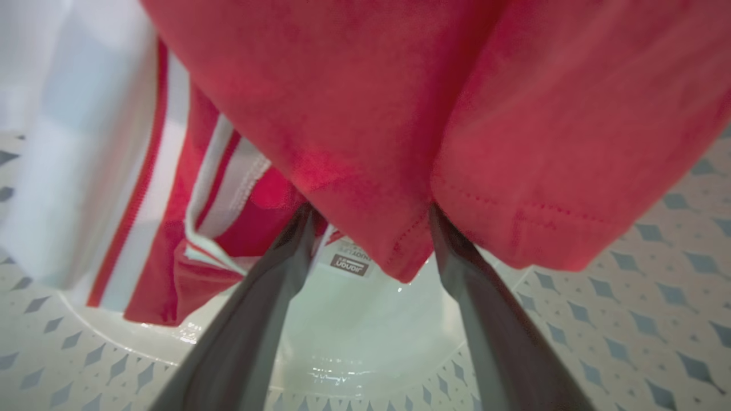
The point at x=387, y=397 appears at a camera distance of 6 inches.
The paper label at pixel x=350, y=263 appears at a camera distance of 5 inches.
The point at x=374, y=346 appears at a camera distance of 6 inches.
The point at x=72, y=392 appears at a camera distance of 4 inches.
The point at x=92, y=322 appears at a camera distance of 4 inches.
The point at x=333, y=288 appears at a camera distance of 6 inches.
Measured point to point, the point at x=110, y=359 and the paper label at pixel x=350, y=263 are 4 inches apart.
